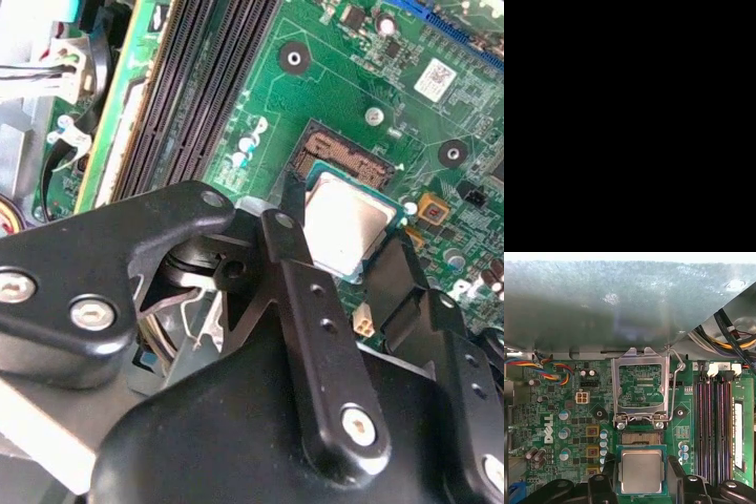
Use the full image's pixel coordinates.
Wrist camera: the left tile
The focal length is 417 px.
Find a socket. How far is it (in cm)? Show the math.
Location: (339, 158)
Edges: (297, 143), (385, 186)
Size in the image = √((385 - 297)² + (186 - 143)²) = 98 px
True size ≈ 4.2 cm
Distance = focal length · true size / size in the image = 417 · 4.2 / 98 = 17.9 cm
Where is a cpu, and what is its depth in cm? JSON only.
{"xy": [347, 226], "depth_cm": 15.2}
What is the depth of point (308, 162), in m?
0.178
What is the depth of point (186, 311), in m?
0.209
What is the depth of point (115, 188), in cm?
17.9
